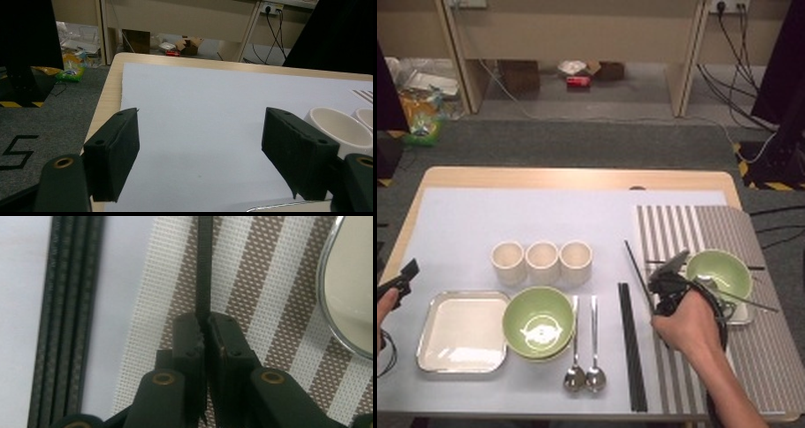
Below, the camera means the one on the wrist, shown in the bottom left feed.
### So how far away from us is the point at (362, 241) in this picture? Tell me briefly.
Looks like 4.0 inches.

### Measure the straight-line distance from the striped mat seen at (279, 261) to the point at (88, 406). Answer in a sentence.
I'd say 4.2 inches.

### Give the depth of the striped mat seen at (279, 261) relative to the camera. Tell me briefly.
About 4.2 inches.

